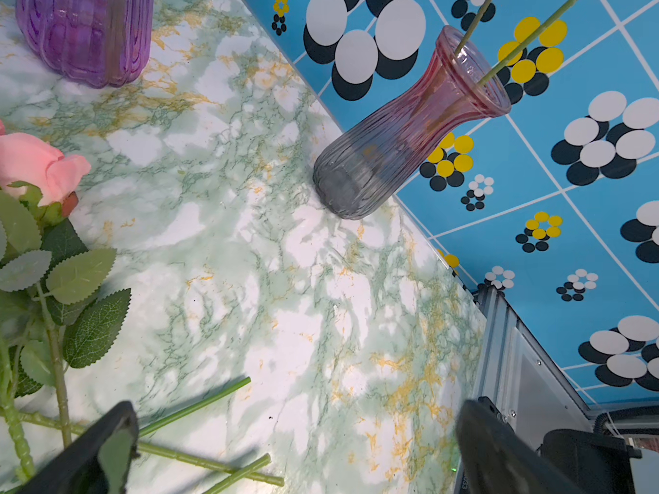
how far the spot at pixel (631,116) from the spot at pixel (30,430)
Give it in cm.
68.0
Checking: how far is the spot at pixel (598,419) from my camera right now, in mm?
672
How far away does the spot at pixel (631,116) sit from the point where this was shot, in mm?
457
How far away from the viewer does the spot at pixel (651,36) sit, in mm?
412
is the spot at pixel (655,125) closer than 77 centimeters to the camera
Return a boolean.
true
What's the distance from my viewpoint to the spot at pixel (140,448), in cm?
22.0
